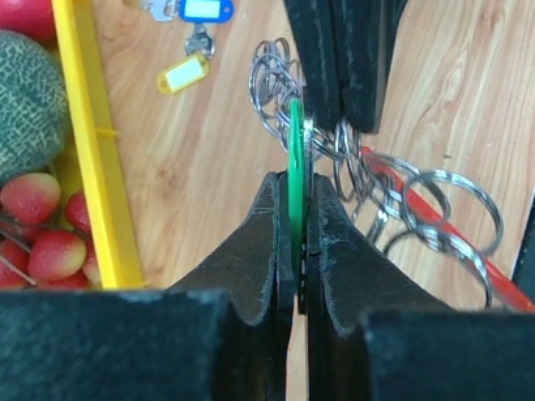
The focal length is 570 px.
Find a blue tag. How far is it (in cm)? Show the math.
Location: (200, 9)
Edge pixels: (178, 9), (232, 9)
Size in the image = 232 - 178 = 54 px
True size: about 4.7 cm
Distance = focal length * true size / size in the image = 570 * 4.7 / 54 = 49.6 cm
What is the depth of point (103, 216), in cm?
40.4
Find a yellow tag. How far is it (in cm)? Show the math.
Location: (189, 69)
Edge pixels: (158, 88), (207, 61)
Size in the image = sqrt((207 - 158)^2 + (88 - 61)^2) = 56 px
True size: about 4.8 cm
Distance = focal length * true size / size in the image = 570 * 4.8 / 56 = 48.9 cm
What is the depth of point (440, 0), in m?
0.43
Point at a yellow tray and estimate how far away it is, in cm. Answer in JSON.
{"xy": [89, 167], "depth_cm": 41.0}
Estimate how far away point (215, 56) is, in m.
0.47
